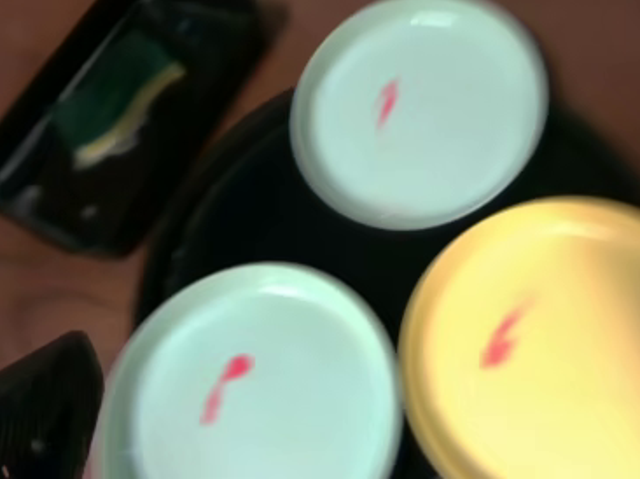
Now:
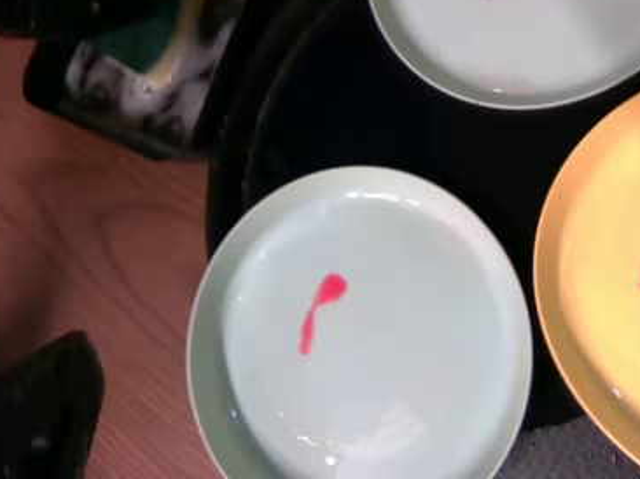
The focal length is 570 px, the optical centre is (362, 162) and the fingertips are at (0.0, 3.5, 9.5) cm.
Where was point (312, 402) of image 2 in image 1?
[210, 468]
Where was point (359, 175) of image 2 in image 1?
[272, 272]
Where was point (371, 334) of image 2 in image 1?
[269, 407]
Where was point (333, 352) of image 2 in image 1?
[234, 423]
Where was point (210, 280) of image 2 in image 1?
[131, 354]
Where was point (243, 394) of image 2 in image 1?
[148, 458]
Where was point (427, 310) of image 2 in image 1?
[317, 387]
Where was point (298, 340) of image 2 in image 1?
[203, 411]
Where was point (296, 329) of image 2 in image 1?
[202, 402]
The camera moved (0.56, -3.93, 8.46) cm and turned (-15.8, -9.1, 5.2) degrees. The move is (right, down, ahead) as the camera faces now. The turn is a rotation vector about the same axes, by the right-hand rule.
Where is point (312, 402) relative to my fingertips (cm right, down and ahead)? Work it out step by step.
Match in image 1: (210, 468)
Lens distortion: small
Corrected for the turn = (210, 468) rotated by (15.8, 9.1, -5.2) degrees = (332, 290)
Shift in y = 290 - 402 = -112 px
Pixels from centre = 290 - 162 = 128 px
Depth = (focal length * move down - pixels from centre * move ahead) / shift = (570 * (-3.93) - 128 * 8.46) / (-112) = (-2240.1 - 1082.88) / (-112) = -3322.98 / (-112) = 29.7 cm
Right of the camera = (x - centre x) * depth / focal length = (312 - 362) * 29.7 / 570 = -2.6 cm
Down from the camera = (y - centre y) * depth / focal length = (402 - 162) * 29.7 / 570 = 12.5 cm
From the fingertips = (right, down, depth) - fingertips = (-2.6, 12.5, 29.7) - (0.0, 3.5, 9.5) = (-2.6, 9.0, 20.2) cm
Would closing now pinch that exact spot? no
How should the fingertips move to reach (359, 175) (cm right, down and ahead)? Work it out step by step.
Match in image 1: (272, 272)
Lens distortion: small
Corrected for the turn = (272, 272) rotated by (15.8, 9.1, -5.2) degrees = (367, 116)
Shift in y = 116 - 175 = -59 px
Pixels from centre = 116 - 162 = -46 px
Depth = (focal length * move down - pixels from centre * move ahead) / shift = (570 * (-3.93) - (-46) * 8.46) / (-59) = (-2240.1 - (-389.16)) / (-59) = -1850.94 / (-59) = 31.4 cm
Right of the camera = (x - centre x) * depth / focal length = (359 - 362) * 31.4 / 570 = -0.2 cm
Down from the camera = (y - centre y) * depth / focal length = (175 - 162) * 31.4 / 570 = 0.7 cm
From the fingertips = (right, down, depth) - fingertips = (-0.2, 0.7, 31.4) - (0.0, 3.5, 9.5) = (-0.2, -2.8, 21.9) cm
Would closing now pinch that exact spot? no
